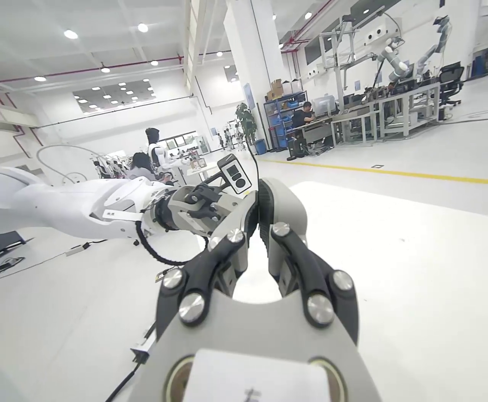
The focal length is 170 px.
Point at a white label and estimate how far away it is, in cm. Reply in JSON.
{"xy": [219, 376], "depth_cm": 4.3}
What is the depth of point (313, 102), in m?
3.431
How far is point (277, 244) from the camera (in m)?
0.082
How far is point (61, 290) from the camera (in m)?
1.782
